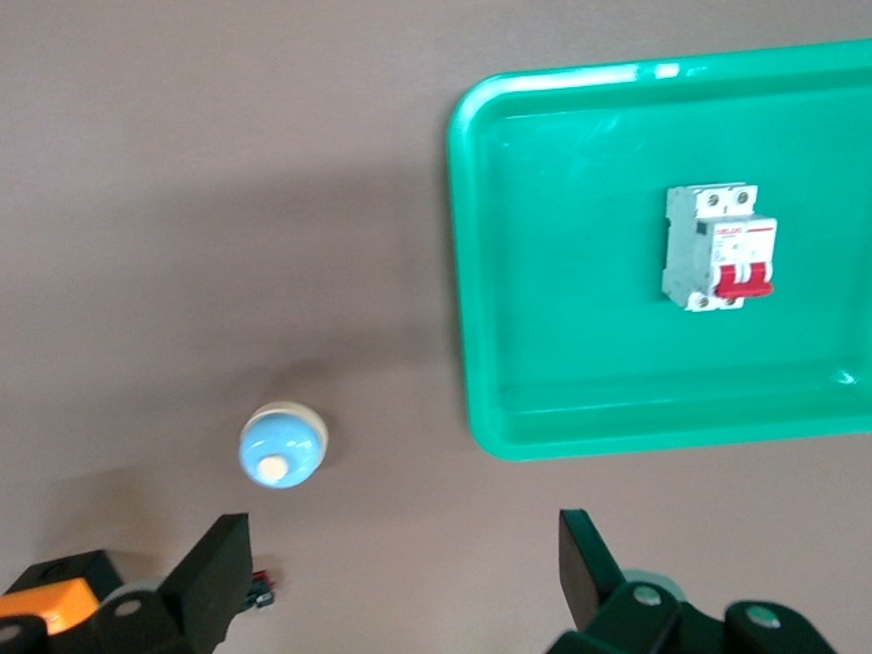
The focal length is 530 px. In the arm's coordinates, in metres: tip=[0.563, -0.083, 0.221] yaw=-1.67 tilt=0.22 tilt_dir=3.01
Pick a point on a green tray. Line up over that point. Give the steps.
Green tray: pixel (572, 424)
Going straight down, the gripper lands at: (421, 306)
Offset right in the picture ≈ 0.112 m
Offset up in the picture ≈ -0.092 m
Picture right, in the arm's axes = (cos(yaw), sin(yaw)) = (cos(-1.67), sin(-1.67)) = (-0.099, -0.995)
Picture up, in the arm's axes = (-sin(yaw), cos(yaw)) = (0.995, -0.099)
Move = offset right * picture right + offset up * picture up = 0.112 * (-0.099, -0.995) + (-0.092) * (0.995, -0.099) = (-0.103, -0.102) m
Goal = tip + move = (0.563, -0.083) + (-0.103, -0.102) = (0.460, -0.185) m
Length of the move = sqrt((-0.103)^2 + (-0.102)^2) = 0.145 m
Lined up before moving (within 0.02 m)? 0.145 >= 0.02, so no
